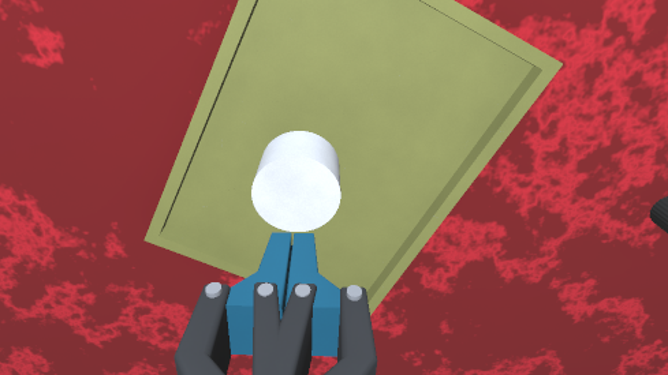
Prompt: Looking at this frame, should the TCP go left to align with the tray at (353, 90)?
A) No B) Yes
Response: A) No

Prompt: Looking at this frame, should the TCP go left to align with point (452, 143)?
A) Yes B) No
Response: B) No

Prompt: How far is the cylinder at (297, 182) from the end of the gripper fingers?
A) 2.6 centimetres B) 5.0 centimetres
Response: B) 5.0 centimetres

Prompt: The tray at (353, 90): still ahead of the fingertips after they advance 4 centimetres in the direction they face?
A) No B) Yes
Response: B) Yes

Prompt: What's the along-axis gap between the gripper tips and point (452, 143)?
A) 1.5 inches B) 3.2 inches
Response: B) 3.2 inches

